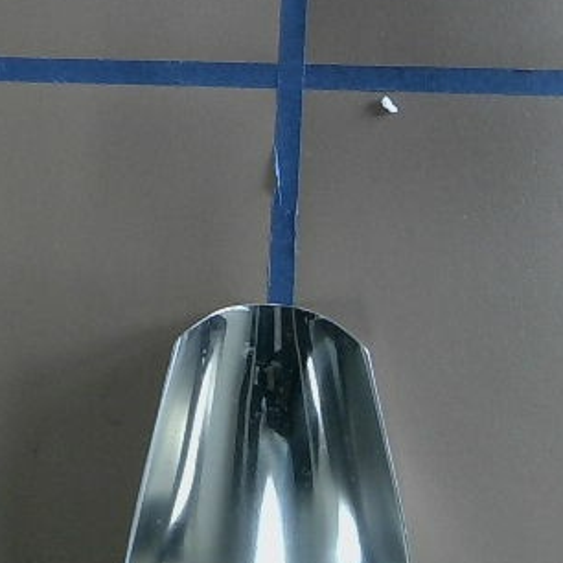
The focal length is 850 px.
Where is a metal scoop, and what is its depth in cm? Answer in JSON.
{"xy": [271, 488], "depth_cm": 30.2}
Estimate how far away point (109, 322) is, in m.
0.336
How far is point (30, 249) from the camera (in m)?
0.341
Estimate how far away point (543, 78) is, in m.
0.325
